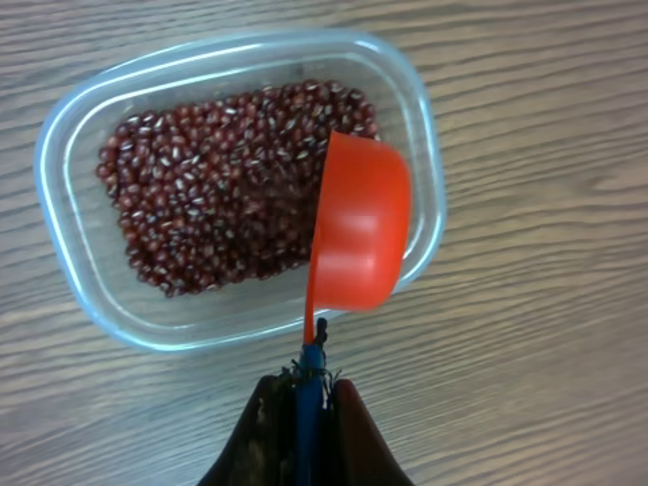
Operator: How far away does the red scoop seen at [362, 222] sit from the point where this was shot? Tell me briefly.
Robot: Estimated at 144 millimetres.
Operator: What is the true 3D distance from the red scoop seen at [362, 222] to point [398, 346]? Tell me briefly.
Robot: Looks like 159 millimetres.
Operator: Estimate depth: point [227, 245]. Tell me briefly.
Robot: About 220 millimetres.
